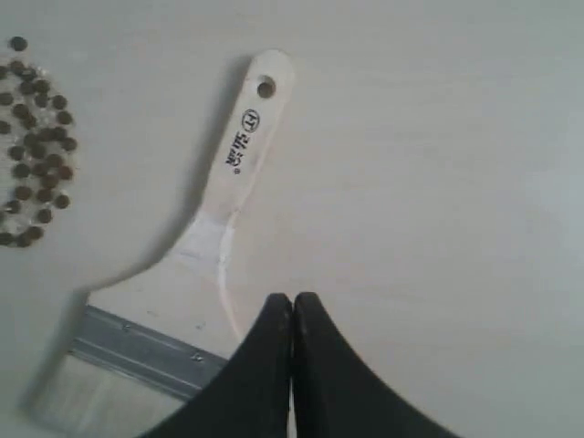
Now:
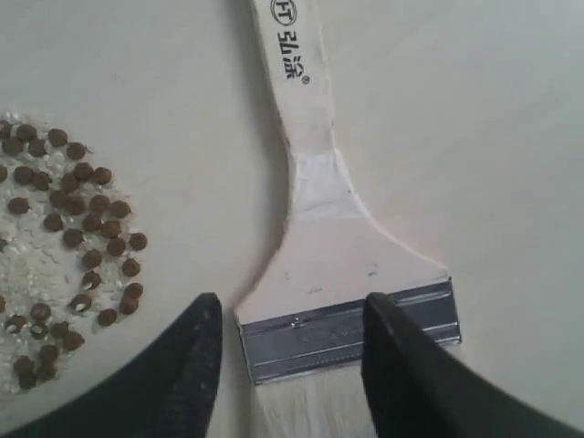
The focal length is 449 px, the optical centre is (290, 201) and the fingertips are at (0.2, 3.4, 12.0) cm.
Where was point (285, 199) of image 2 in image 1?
[177, 240]
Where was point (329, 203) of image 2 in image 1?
[201, 260]
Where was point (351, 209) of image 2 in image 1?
[213, 274]
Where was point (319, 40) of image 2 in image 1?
[261, 154]
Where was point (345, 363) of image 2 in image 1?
[142, 382]
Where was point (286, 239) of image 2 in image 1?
[156, 266]
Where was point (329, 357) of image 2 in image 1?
[133, 369]
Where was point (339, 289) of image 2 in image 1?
[169, 323]
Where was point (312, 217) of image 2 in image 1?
[183, 262]
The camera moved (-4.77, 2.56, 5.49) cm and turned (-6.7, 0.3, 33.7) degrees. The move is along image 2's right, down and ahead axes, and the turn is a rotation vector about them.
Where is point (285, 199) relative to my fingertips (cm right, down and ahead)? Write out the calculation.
In image 1: (177, 240)
Lens distortion: small
Corrected for the turn = (177, 240) rotated by (6.7, -0.3, -33.7) degrees = (201, 247)
Parallax in x = 201 - 285 = -84 px
Pixels from centre = 201 - 290 = -89 px
Depth = (focal length * move right - pixels from centre * move ahead) / parallax = (449 * (-4.77) - (-89) * 5.49) / (-84) = (-2141.73 - (-488.61)) / (-84) = -1653.12 / (-84) = 19.7 cm
Right of the camera = (x - centre x) * depth / focal length = (285 - 290) * 19.7 / 449 = -0.2 cm
Down from the camera = (y - centre y) * depth / focal length = (199 - 201) * 19.7 / 449 = -0.1 cm
From the fingertips = (right, down, depth) - fingertips = (-0.2, -0.1, 19.7) - (0.2, 3.4, 12.0) = (-0.4, -3.5, 7.7) cm
Is that point where the fingertips would close? no
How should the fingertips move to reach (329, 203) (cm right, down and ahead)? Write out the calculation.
In image 1: (201, 260)
Lens distortion: small
Corrected for the turn = (201, 260) rotated by (6.7, -0.3, -33.7) degrees = (232, 250)
Parallax in x = 232 - 329 = -97 px
Pixels from centre = 232 - 290 = -58 px
Depth = (focal length * move right - pixels from centre * move ahead) / parallax = (449 * (-4.77) - (-58) * 5.49) / (-97) = (-2141.73 - (-318.42)) / (-97) = -1823.31 / (-97) = 18.8 cm
Right of the camera = (x - centre x) * depth / focal length = (329 - 290) * 18.8 / 449 = 1.6 cm
Down from the camera = (y - centre y) * depth / focal length = (203 - 201) * 18.8 / 449 = 0.1 cm
From the fingertips = (right, down, depth) - fingertips = (1.6, 0.1, 18.8) - (0.2, 3.4, 12.0) = (1.4, -3.3, 6.8) cm
Is that point where the fingertips would close? no
